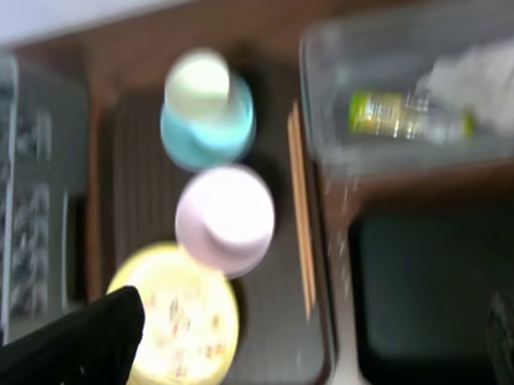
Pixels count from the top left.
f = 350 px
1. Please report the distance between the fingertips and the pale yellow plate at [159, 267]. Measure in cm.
Approx. 40.6 centimeters.
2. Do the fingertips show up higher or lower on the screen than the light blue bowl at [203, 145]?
Lower.
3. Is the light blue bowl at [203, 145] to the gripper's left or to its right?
Left.
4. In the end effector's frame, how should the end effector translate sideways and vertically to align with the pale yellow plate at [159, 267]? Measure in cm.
Left: 19.6 centimeters, down: 20.4 centimeters.
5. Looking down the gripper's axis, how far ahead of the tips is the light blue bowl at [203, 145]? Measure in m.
Approx. 0.359 meters.
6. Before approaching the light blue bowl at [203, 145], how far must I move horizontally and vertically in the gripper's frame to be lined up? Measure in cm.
Left: 13.8 centimeters, down: 6.2 centimeters.
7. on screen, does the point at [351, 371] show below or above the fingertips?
Below.
